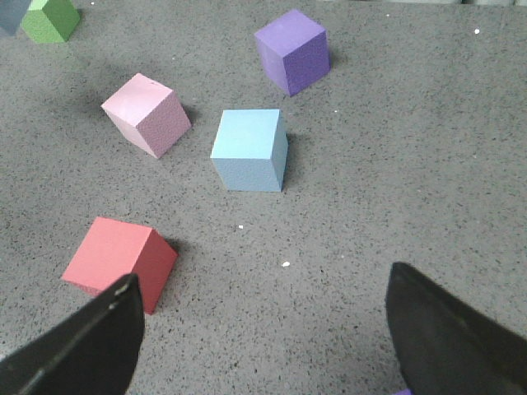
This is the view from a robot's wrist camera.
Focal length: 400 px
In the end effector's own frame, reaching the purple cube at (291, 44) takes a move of 28 mm to the right, 61 mm up and 376 mm forward.
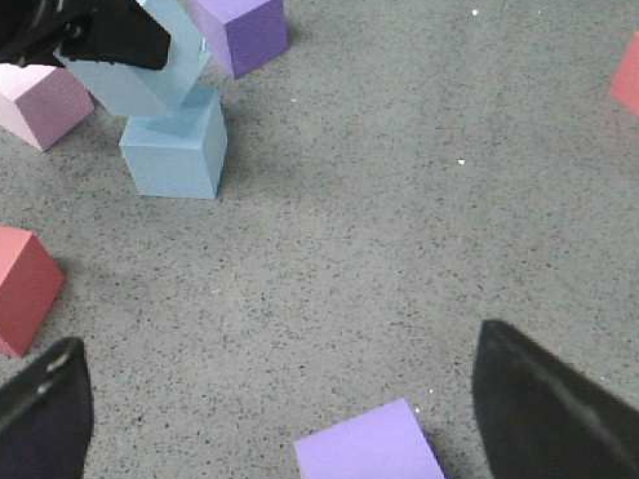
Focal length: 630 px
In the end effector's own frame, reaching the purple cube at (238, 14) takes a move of 38 mm to the left, 32 mm up and 445 mm forward.
